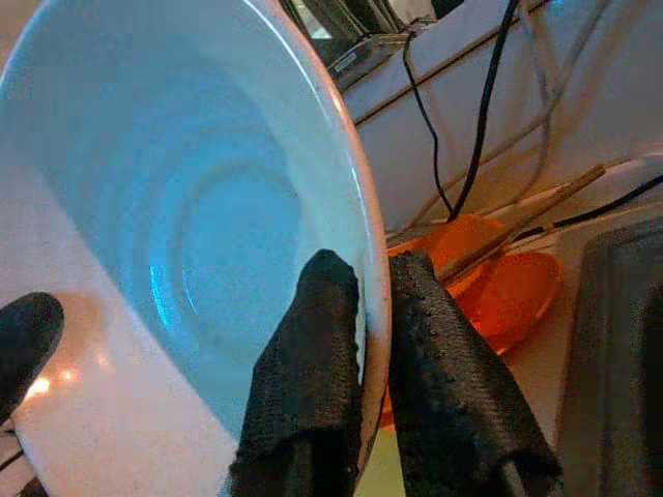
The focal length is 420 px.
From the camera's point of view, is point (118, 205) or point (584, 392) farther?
point (584, 392)

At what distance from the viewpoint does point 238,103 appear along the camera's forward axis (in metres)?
0.120

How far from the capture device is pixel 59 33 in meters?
0.120

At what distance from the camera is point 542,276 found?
1.005 ft

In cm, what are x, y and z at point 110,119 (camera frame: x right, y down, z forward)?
(-7.7, -4.3, 14.6)

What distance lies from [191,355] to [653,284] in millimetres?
287

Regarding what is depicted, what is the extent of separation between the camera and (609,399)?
0.675ft

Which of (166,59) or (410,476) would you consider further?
(166,59)

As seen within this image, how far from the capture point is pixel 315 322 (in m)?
0.068

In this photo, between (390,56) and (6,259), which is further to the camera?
(390,56)

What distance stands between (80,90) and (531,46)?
1.163 feet

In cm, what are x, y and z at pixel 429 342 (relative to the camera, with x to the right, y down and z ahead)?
(1.5, 1.6, 6.5)

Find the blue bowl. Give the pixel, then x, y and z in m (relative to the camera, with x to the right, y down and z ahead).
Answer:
[185,237], at (-0.054, -0.001, 0.157)

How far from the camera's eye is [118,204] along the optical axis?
161 millimetres

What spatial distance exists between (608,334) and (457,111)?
25.4 cm

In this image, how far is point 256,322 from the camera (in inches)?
5.54

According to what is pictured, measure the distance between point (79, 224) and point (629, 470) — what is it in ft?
0.804

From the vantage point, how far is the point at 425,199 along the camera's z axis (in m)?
0.468
